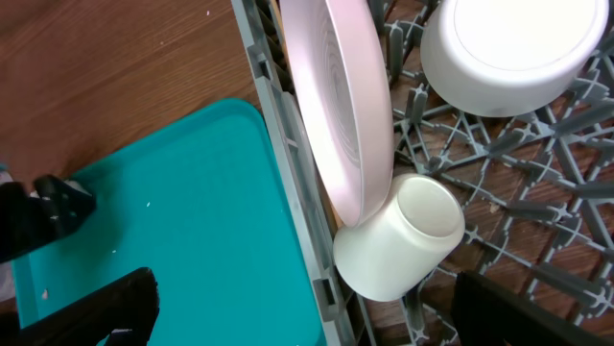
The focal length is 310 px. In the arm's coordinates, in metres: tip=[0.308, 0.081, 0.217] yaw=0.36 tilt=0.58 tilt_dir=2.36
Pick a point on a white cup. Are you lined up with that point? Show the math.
White cup: pixel (389, 250)
Going straight down, the gripper lands at: (352, 238)
Offset right in the image ≈ 0.025 m
Offset up in the image ≈ -0.005 m
Image right, in the arm's axes = (cos(yaw), sin(yaw)) = (cos(0.36), sin(0.36)) = (0.936, 0.352)
Image up, in the arm's axes = (-sin(yaw), cos(yaw)) = (-0.352, 0.936)
Move = offset right × image right + offset up × image up = 0.025 × (0.936, 0.352) + (-0.005) × (-0.352, 0.936) = (0.025, 0.004) m
Goal = tip + move = (0.308, 0.081) + (0.025, 0.004) = (0.333, 0.085) m
Distance to move = √(0.025² + 0.004²) = 0.025 m
Lined up (within 0.02 m)? 0.025 ≥ 0.02, so no
